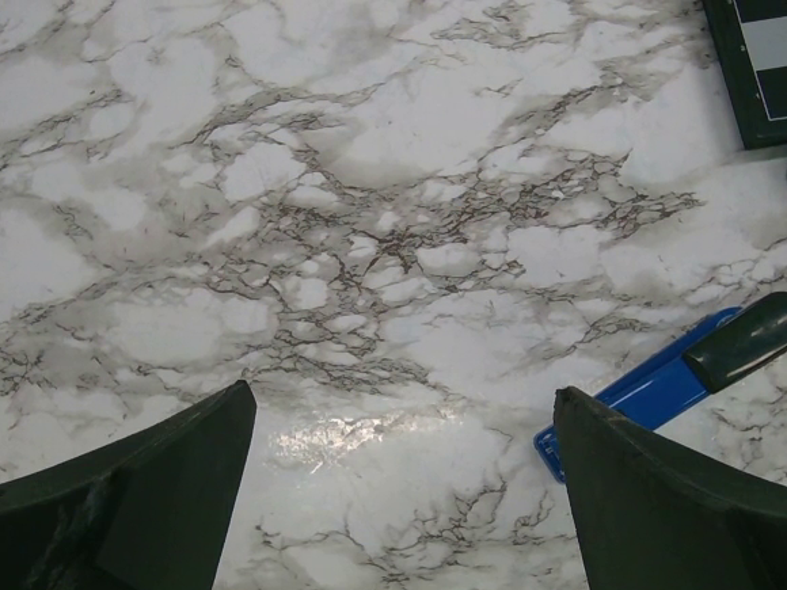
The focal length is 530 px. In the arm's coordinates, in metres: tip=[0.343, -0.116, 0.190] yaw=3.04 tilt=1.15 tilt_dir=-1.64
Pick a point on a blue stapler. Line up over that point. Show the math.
Blue stapler: pixel (733, 342)
Where the gripper would land: (433, 441)
Gap right in the image ≈ 0.149 m
Gap up in the image ≈ 0.041 m
Image right, in the arm's axes = (cos(yaw), sin(yaw)) = (cos(3.04), sin(3.04)) = (-0.995, 0.101)
Image up, in the arm's axes = (-sin(yaw), cos(yaw)) = (-0.101, -0.995)
Move = gap right × image right + gap up × image up = 0.149 × (-0.995, 0.101) + 0.041 × (-0.101, -0.995) = (-0.152, -0.026) m
Target = tip + move = (0.343, -0.116) + (-0.152, -0.026) = (0.191, -0.142) m
Length of the move = √((-0.152)² + (-0.026)²) = 0.154 m
Lined up before the move (within 0.02 m)? 0.154 ≥ 0.02, so no
